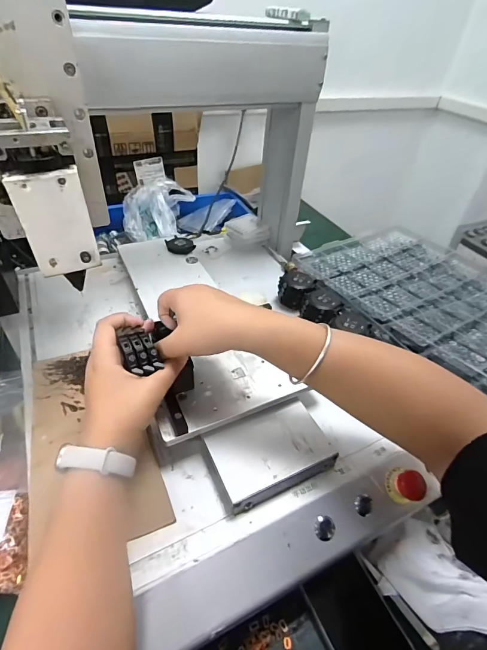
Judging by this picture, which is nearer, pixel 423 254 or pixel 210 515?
pixel 210 515

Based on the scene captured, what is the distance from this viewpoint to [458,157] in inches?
54.11

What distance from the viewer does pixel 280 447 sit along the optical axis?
367 mm

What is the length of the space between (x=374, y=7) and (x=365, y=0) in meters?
0.05

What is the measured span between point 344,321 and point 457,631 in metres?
0.38

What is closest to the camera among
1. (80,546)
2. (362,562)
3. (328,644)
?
(80,546)

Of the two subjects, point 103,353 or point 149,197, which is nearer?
point 103,353

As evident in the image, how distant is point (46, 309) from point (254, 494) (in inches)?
16.41

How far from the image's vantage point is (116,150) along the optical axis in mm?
875

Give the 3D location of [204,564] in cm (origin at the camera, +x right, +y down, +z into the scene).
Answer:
(-3.4, 20.9, 31.0)

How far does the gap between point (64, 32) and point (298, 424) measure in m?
0.43

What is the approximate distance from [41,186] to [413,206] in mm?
1666

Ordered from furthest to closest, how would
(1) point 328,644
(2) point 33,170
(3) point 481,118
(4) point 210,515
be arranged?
(3) point 481,118 > (1) point 328,644 > (4) point 210,515 > (2) point 33,170

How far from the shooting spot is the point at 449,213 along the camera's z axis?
146.0cm

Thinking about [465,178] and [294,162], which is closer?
[294,162]

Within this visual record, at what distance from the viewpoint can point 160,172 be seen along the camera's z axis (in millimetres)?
946

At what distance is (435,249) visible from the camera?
74.0 cm

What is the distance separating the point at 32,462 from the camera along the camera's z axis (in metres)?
0.36

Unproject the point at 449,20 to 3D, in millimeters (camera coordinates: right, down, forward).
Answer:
(717, -1064, 1239)

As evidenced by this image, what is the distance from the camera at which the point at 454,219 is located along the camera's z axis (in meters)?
1.45

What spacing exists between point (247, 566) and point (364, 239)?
64.7cm

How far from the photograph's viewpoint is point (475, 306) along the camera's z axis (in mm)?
592

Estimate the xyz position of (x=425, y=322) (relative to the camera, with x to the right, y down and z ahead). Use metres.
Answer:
(0.283, -0.004, 0.552)
